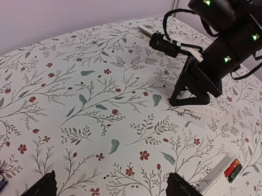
The horizontal and vertical correction to target the red-and-black battery at (232, 170) is 20.2 cm to the right and 9.9 cm down.
Moving straight along its axis, the tool tip reaches the level of the red-and-black battery at (232, 170) after 6.6 cm.
